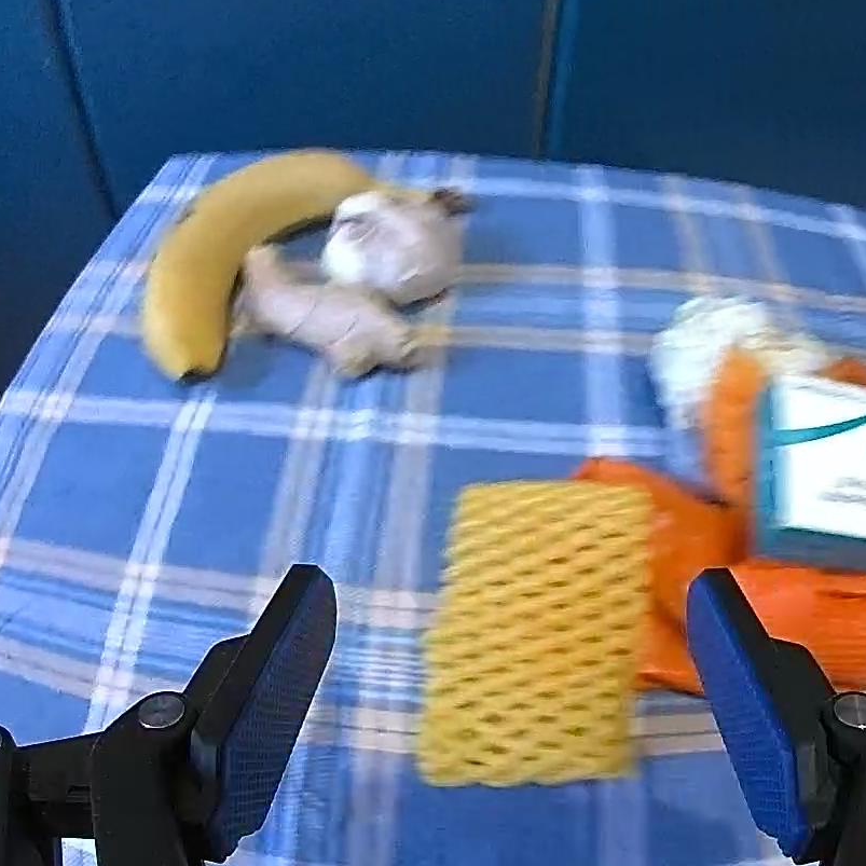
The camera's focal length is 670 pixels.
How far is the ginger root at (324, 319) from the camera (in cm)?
24.8
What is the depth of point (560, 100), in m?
0.533
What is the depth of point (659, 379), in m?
0.232
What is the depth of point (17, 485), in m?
0.201
